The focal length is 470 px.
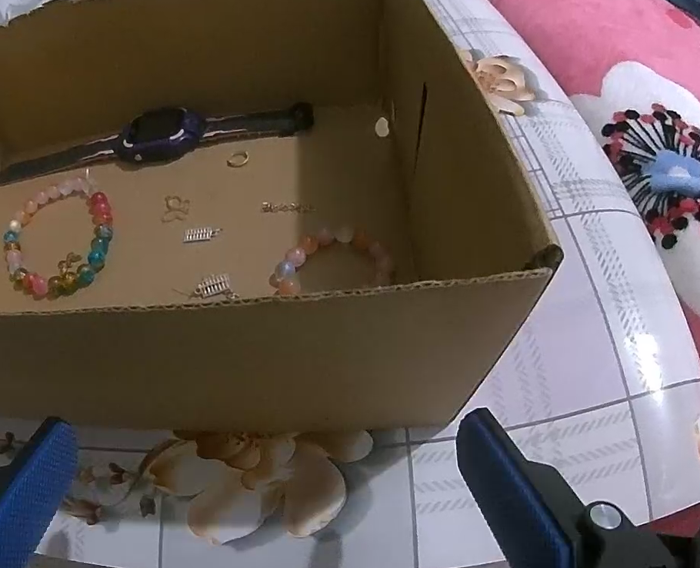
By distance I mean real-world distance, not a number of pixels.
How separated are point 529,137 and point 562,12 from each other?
0.189 metres

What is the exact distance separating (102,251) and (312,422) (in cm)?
15.0

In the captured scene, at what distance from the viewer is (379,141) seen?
27.7 cm

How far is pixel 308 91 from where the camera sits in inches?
11.31

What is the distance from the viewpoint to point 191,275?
8.87 inches

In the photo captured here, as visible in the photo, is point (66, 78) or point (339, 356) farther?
point (66, 78)

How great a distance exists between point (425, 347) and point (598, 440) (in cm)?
11.6

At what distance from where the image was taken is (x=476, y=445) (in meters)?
0.101

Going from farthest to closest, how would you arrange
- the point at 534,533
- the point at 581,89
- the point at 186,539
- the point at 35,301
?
the point at 581,89 → the point at 35,301 → the point at 186,539 → the point at 534,533

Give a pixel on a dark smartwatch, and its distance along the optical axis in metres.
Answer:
[158,131], 0.266 metres

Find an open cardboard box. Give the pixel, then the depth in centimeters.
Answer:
[154, 358], 11.0 centimeters

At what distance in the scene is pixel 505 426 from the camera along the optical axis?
18.1 cm

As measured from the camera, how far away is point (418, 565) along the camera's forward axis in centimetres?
15.5

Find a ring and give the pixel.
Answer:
(239, 158)

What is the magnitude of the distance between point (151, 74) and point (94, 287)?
0.467 feet

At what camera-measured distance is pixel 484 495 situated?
0.309ft

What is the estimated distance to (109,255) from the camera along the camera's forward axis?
23.3 cm

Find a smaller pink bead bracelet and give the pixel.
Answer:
(331, 258)

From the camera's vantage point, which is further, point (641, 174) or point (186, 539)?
point (641, 174)

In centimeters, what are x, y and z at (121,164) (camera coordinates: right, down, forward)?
(-14.5, -7.8, 27.2)

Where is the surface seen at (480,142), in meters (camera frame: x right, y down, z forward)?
(0.038, -0.039, 0.125)

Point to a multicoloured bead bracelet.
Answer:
[60,241]
